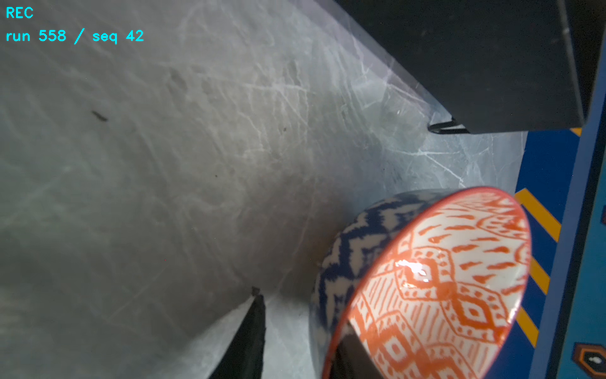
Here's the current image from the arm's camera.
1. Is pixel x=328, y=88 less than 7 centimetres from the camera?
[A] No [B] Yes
A
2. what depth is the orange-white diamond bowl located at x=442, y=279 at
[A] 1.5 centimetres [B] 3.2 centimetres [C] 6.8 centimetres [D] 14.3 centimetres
D
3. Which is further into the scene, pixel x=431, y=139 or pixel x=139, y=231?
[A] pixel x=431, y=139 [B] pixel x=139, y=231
A
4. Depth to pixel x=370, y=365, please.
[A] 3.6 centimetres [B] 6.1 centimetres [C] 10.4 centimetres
B
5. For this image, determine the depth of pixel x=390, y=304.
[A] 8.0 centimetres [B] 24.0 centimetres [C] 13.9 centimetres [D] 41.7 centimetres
C
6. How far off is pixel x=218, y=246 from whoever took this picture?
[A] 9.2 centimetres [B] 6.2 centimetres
A
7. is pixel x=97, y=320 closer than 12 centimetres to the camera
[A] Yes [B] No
A
